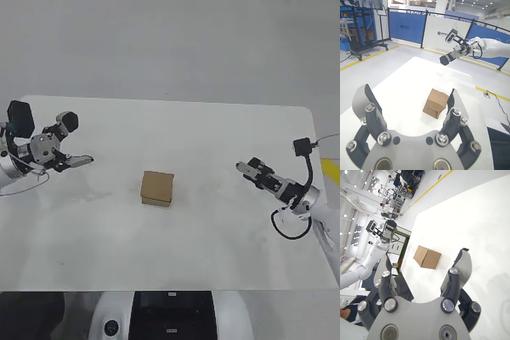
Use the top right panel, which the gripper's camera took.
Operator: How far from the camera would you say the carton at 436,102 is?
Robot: about 11.7 inches
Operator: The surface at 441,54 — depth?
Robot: about 114.0 inches
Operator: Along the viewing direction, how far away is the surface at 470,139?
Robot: about 2.8 inches
